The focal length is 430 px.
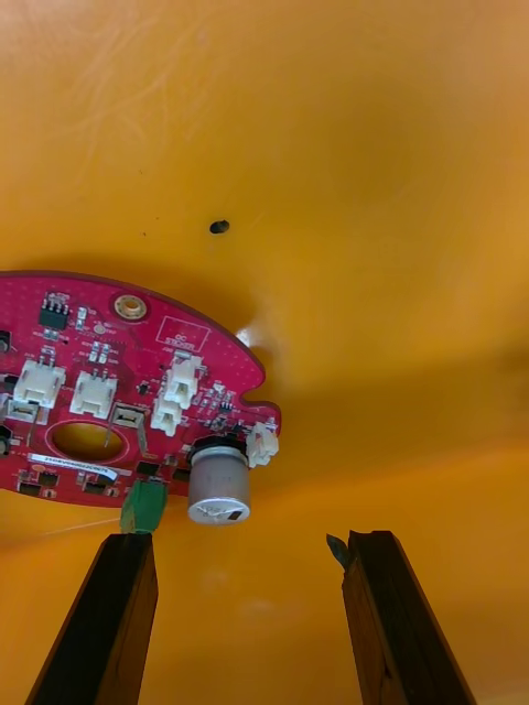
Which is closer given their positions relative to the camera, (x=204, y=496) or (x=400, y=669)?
(x=400, y=669)

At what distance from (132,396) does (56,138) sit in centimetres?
5.5

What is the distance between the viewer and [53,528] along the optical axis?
0.147 metres

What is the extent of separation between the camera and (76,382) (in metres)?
0.094

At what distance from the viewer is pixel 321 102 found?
0.080 meters

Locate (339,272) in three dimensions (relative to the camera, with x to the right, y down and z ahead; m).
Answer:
(0.020, -0.016, 0.101)

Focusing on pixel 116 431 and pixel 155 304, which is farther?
pixel 116 431

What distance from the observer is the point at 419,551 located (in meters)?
0.125

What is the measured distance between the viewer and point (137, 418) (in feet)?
0.347

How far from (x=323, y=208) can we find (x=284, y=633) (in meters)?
0.110

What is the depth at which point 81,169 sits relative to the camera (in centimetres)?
8.2

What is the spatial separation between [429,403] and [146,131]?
4.14 inches

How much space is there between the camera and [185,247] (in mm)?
93

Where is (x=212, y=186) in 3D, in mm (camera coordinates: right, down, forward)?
(-8, -31, 87)

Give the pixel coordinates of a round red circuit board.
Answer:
(121, 386)

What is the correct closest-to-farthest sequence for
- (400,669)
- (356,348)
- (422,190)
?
(400,669)
(422,190)
(356,348)

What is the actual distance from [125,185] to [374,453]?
0.108 metres

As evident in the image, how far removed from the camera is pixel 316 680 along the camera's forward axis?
0.107 metres
